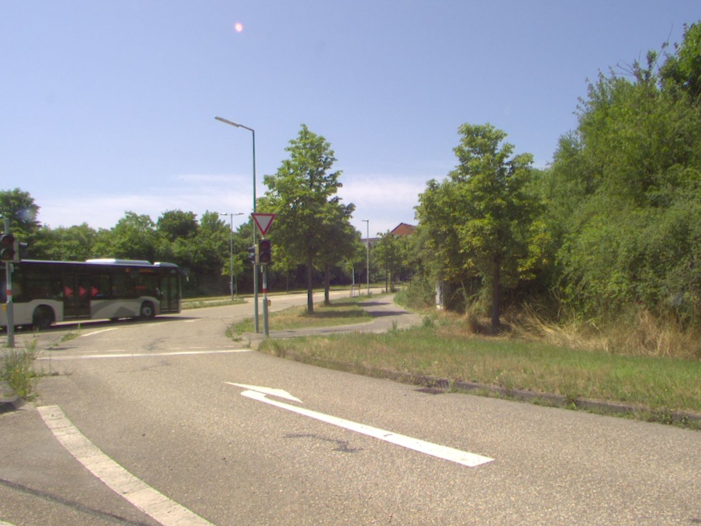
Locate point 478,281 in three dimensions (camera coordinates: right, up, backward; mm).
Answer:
(5260, -746, -22590)

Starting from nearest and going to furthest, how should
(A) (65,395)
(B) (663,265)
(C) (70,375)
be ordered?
(A) (65,395)
(C) (70,375)
(B) (663,265)

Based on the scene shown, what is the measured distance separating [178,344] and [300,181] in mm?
12303

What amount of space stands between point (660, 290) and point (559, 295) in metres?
3.21

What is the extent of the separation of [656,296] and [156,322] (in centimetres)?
2257

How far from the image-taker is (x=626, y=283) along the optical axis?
46.0 ft

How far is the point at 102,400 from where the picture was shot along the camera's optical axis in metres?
7.67

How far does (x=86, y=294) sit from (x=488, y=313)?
18519mm

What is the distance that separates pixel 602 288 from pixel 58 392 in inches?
496

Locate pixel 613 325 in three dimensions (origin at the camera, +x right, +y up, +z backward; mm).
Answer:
(6671, -1517, -13745)

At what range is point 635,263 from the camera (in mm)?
14647

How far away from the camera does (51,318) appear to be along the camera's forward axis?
2422 cm

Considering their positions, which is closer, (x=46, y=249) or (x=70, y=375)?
(x=70, y=375)

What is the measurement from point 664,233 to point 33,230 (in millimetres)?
56092

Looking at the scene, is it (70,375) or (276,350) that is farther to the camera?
(276,350)

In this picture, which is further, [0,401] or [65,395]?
[65,395]

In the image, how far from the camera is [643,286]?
13.4 m

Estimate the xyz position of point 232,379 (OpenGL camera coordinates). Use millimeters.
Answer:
(-2080, -1973, -9764)

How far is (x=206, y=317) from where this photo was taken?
102 ft

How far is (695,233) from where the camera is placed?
12.6m

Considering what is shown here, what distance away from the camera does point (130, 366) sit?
464 inches

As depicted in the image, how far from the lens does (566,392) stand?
7.43 metres

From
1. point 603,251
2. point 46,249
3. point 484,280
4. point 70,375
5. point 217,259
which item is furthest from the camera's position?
point 217,259
